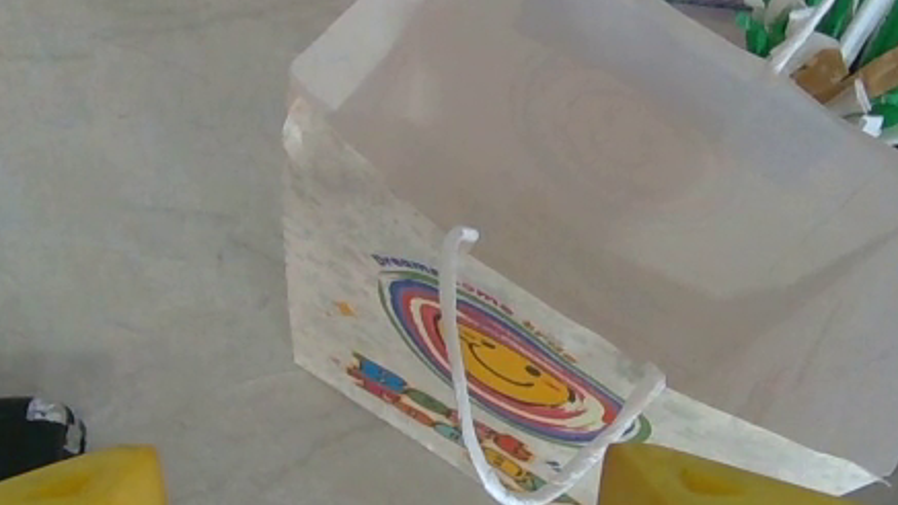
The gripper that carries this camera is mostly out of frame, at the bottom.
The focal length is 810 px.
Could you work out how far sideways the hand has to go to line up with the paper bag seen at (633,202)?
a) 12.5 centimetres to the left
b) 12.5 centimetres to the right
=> b
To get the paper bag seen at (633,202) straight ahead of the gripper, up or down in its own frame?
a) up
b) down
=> b
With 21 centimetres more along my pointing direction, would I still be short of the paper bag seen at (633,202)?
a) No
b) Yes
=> b
